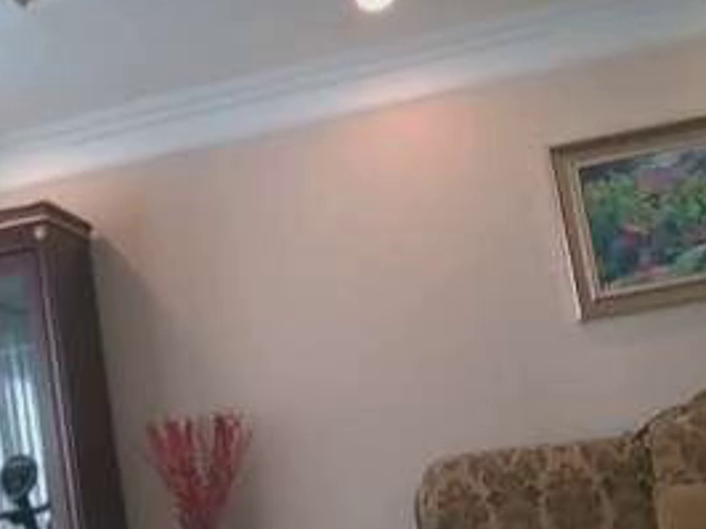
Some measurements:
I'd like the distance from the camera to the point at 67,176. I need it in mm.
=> 4158
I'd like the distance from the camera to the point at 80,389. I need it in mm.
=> 3686
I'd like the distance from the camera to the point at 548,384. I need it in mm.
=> 3717
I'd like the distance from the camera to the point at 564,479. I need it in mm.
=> 3365
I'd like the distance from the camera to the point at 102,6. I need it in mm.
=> 3311
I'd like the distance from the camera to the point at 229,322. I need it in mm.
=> 3936
